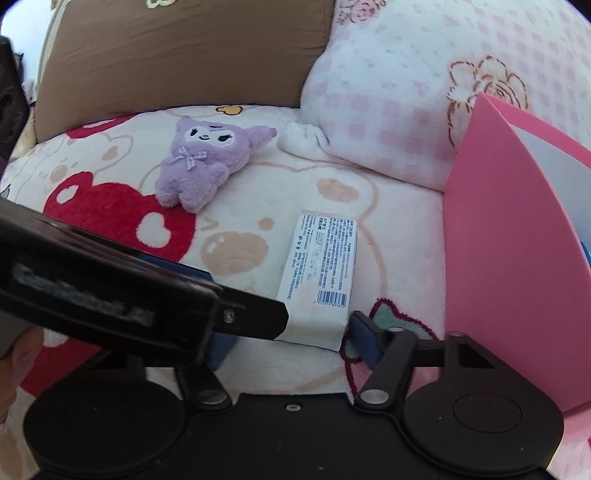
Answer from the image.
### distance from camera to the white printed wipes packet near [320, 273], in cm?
Its depth is about 15.6 centimetres.

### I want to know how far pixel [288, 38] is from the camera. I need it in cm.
Maybe 25.5 centimetres.

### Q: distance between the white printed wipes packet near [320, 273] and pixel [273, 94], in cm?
They're about 27.6 centimetres apart.

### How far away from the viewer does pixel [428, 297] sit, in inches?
Maybe 6.4 inches.

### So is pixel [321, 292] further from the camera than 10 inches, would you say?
No

